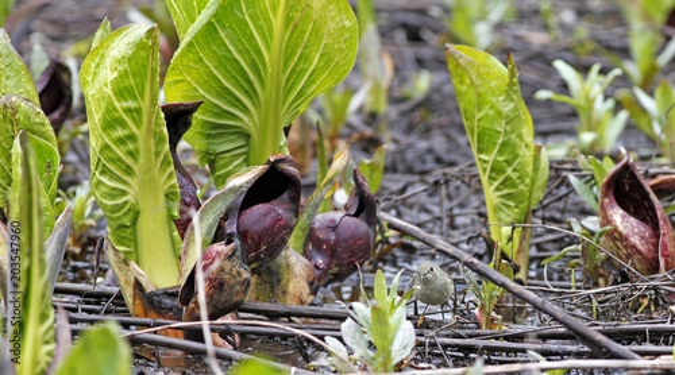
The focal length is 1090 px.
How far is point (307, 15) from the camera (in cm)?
136.7
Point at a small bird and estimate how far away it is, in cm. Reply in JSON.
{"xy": [432, 285], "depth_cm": 135.5}
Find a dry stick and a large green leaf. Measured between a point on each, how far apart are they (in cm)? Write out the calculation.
Dry stick: pixel (513, 287), depth ≈ 121.6 cm
Large green leaf: pixel (134, 150), depth ≈ 131.4 cm
Gap across the image ≈ 46.8 cm
Depth gap = 131.4 - 121.6 = 9.8 cm
Straight-line distance = √(gap across the image² + depth gap²) = √(46.8² + 9.8²) = 47.8 cm
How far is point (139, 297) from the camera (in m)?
1.348
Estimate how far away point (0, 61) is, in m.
1.411
